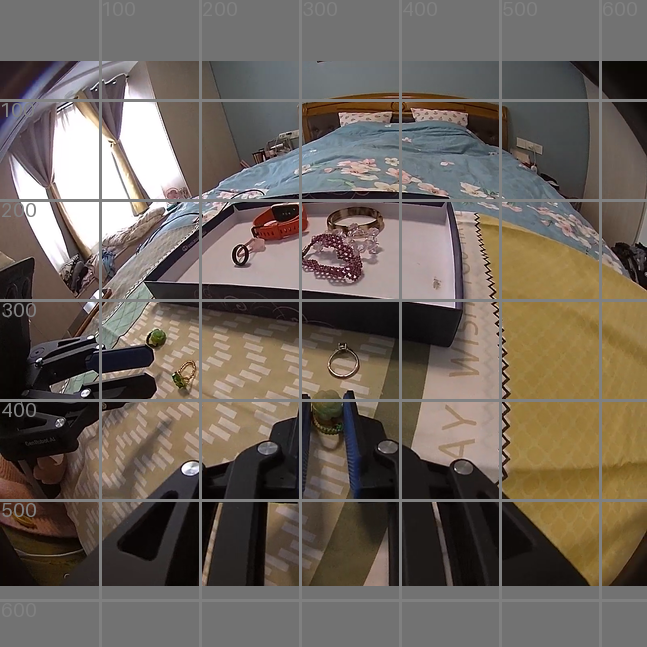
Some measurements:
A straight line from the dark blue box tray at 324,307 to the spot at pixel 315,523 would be 11.9cm long.
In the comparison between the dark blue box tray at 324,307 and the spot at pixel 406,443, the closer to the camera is the spot at pixel 406,443.
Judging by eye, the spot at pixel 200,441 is 12.8cm from the camera.
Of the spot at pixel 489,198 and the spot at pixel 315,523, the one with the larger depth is the spot at pixel 489,198.
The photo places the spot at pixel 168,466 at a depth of 11.8cm.
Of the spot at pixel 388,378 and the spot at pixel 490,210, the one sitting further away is the spot at pixel 490,210.
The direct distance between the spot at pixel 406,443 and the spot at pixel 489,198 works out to 72.1cm.
